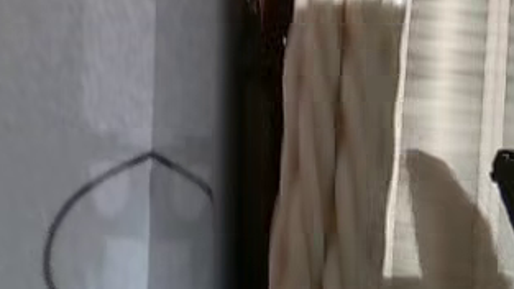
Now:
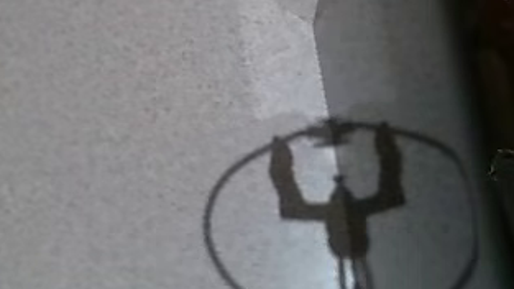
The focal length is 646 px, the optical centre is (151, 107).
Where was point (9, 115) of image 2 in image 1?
out of view
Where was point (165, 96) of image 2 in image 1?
out of view
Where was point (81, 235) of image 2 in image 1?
out of view
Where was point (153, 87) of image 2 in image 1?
out of view
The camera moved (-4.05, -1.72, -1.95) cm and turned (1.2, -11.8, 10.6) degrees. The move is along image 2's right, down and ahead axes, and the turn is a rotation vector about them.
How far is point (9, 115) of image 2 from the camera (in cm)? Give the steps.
Same point in image 1: out of view, so can't triangulate
Depth ≈ 63.6 cm
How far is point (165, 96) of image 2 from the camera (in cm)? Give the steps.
Same point in image 1: out of view, so can't triangulate
Depth ≈ 58.0 cm
